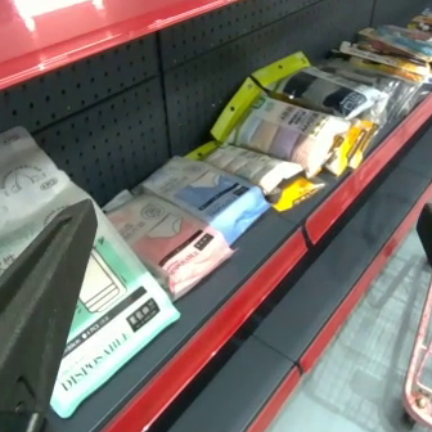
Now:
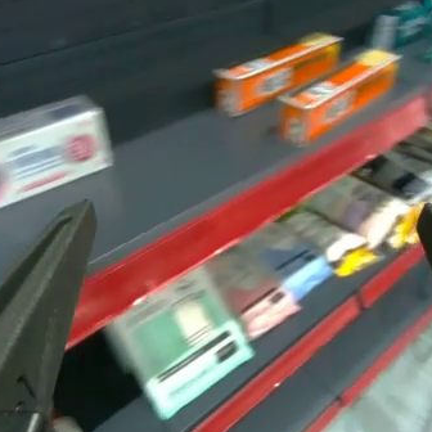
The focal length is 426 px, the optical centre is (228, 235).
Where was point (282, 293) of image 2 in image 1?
[211, 235]
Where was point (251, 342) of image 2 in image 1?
[177, 299]
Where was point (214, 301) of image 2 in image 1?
[118, 251]
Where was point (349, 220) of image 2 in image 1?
[280, 148]
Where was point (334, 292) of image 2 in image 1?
[275, 229]
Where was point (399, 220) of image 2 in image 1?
[337, 141]
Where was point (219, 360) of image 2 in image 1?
[133, 328]
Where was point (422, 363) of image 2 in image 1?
[377, 309]
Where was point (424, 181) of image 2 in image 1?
[361, 94]
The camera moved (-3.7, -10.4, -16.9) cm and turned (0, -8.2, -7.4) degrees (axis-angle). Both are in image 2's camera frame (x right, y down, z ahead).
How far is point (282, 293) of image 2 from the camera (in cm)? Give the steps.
In image 1: (211, 235)
Lens distortion: small
With the camera's turn undone = (211, 235) rotated by (0, 8.2, 7.4) degrees = (272, 237)
Disparity in y = 237 - 293 = -56 px
Pixels from centre = 237 - 235 = 2 px
Depth = (focal length * move down - pixels from centre * move ahead) / disparity = (426 * (-10.4) - 2 * (-16.9)) / (-56) = (-4430.4 - (-33.8)) / (-56) = -4396.6 / (-56) = 78.5 cm
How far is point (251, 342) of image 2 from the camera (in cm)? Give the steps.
In image 1: (177, 299)
Lens distortion: small
With the camera's turn undone = (177, 299) rotated by (0, 8.2, 7.4) degrees = (230, 295)
Disparity in y = 295 - 342 = -47 px
Pixels from centre = 295 - 235 = 60 px
Depth = (focal length * move down - pixels from centre * move ahead) / disparity = (426 * (-10.4) - 60 * (-16.9)) / (-47) = (-4430.4 - (-1014)) / (-47) = -3416.4 / (-47) = 72.7 cm
